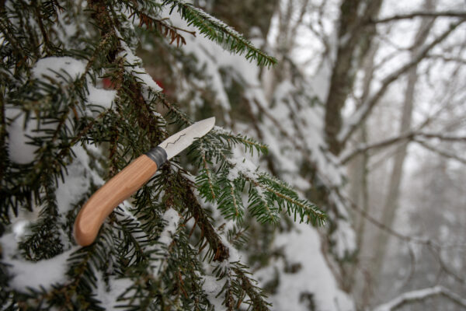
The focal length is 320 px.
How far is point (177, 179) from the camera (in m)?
0.357
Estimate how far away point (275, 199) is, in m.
0.360
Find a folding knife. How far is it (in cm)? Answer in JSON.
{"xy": [133, 179], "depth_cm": 31.1}
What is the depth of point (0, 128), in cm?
27.0
